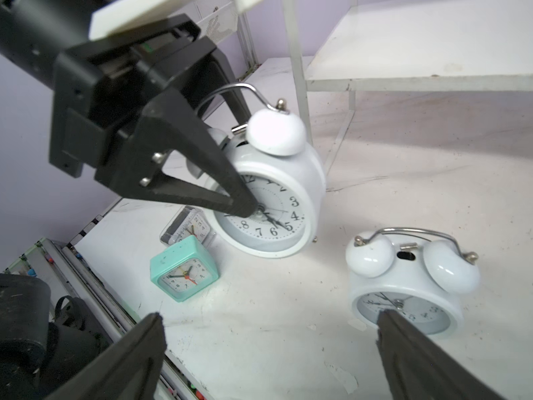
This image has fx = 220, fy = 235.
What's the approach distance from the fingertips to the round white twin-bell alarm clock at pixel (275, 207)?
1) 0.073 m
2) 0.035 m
1)
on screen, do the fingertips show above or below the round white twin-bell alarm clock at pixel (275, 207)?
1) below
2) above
1)
